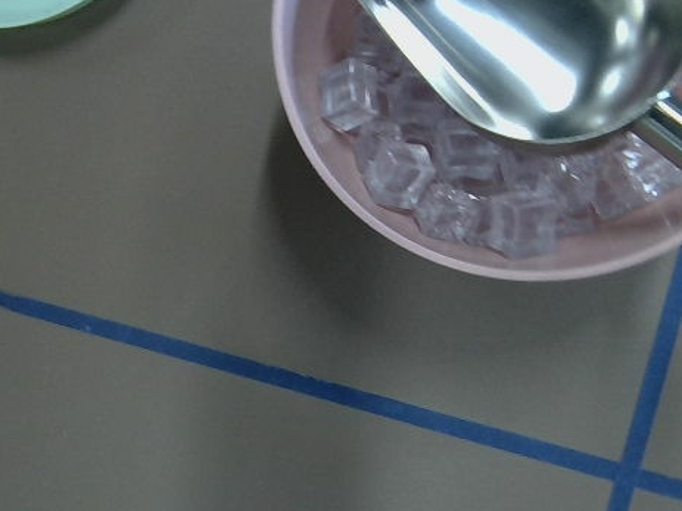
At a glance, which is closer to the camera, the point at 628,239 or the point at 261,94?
the point at 628,239

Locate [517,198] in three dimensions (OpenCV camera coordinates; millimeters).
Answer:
(76, -25, 295)

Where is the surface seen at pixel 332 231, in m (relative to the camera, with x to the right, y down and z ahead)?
(-0.005, -0.012, 0.357)

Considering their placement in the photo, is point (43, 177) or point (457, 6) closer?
point (457, 6)

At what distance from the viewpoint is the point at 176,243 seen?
36.2cm

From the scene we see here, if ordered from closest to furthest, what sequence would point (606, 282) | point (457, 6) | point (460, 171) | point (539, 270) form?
point (539, 270) → point (457, 6) → point (460, 171) → point (606, 282)

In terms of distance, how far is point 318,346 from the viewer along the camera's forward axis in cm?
35.6

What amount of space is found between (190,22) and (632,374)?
29.3 cm

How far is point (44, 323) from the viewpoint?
0.365m

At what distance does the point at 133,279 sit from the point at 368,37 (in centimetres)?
17.5

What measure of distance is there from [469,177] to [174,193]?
0.157 meters

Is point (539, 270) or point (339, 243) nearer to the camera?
point (539, 270)

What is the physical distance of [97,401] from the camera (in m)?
0.362

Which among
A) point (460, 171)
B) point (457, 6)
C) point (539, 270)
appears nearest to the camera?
point (539, 270)

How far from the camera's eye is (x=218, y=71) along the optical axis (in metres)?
0.363

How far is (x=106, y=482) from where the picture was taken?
361 mm

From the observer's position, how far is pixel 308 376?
1.167 feet

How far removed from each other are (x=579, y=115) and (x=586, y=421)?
0.169 m

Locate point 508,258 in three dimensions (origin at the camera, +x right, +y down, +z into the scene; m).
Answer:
(0.071, 0.001, 0.290)

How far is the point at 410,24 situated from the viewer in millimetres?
276

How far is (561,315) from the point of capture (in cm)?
34.8

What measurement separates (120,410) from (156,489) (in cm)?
4.7

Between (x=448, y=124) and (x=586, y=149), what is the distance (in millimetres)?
70
